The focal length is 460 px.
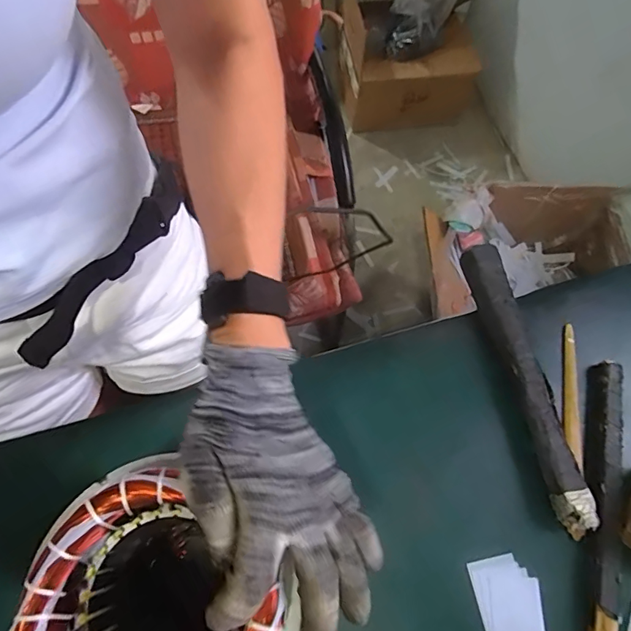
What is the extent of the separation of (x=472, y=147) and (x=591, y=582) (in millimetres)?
1393

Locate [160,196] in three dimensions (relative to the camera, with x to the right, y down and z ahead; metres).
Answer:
(-0.131, -0.100, 0.389)

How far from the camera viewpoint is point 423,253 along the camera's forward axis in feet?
4.492

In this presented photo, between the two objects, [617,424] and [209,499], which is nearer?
[209,499]

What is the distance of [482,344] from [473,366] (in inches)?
1.01

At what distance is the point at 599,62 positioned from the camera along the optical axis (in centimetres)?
115.9

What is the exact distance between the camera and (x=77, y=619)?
0.832ft

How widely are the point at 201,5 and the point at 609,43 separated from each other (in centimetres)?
125.7

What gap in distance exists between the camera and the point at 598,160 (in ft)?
4.132

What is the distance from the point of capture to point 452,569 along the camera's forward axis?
0.415 metres

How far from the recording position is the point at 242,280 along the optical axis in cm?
27.5

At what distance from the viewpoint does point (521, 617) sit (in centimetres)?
39.5

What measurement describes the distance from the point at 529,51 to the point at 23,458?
1.577m

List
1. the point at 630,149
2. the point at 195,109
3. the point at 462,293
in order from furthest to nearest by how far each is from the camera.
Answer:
the point at 630,149, the point at 462,293, the point at 195,109

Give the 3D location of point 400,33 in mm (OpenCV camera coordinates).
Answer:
(251, -829, 1356)

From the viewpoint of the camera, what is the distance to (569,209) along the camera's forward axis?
1.003 meters

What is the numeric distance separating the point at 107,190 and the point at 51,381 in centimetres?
22.4

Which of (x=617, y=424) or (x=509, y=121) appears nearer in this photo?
(x=617, y=424)

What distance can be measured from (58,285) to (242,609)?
0.791 ft

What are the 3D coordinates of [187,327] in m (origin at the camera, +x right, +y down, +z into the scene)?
(-0.135, 0.013, 0.485)

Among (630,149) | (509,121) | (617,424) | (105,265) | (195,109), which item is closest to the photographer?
(195,109)

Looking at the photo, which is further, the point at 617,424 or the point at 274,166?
the point at 617,424

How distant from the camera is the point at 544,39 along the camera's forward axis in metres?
1.297
